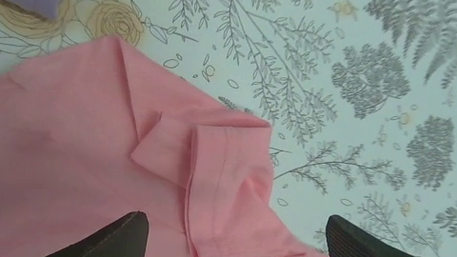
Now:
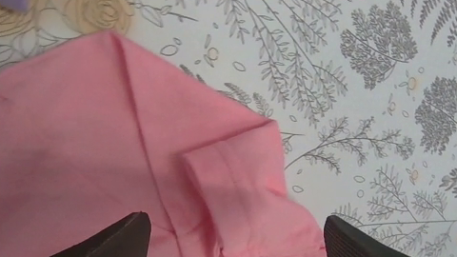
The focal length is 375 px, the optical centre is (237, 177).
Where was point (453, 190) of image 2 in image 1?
[449, 229]
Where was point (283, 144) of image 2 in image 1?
[270, 157]
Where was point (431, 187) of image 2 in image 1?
[424, 222]
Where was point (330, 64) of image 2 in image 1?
[321, 91]
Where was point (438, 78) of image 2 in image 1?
[432, 117]
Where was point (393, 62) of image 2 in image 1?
[385, 96]
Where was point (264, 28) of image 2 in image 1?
[258, 53]
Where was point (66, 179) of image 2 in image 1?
[69, 160]
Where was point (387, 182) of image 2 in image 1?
[376, 210]
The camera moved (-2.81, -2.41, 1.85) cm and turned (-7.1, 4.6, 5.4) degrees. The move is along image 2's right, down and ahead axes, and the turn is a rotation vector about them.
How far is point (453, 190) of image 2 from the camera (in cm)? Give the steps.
In image 1: (449, 229)
Lens distortion: small
Corrected for the turn = (449, 229) rotated by (7.1, -4.6, -5.4) degrees = (411, 163)
Shift in x = 411 - 453 = -42 px
Pixels from centre = 411 - 237 = 174 px
Depth = (focal length × move right - pixels from centre × move ahead) / shift = (375 × (-2.81) - 174 × 1.85) / (-42) = (-1053.75 - 321.9) / (-42) = -1375.65 / (-42) = 32.8 cm
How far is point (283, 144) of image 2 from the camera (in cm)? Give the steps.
In image 1: (270, 157)
Lens distortion: small
Corrected for the turn = (270, 157) rotated by (7.1, -4.6, -5.4) degrees = (236, 108)
Shift in x = 236 - 283 = -47 px
Pixels from centre = 236 - 237 = -1 px
Depth = (focal length × move right - pixels from centre × move ahead) / shift = (375 × (-2.81) - (-1) × 1.85) / (-47) = (-1053.75 - (-1.85)) / (-47) = -1051.9 / (-47) = 22.4 cm
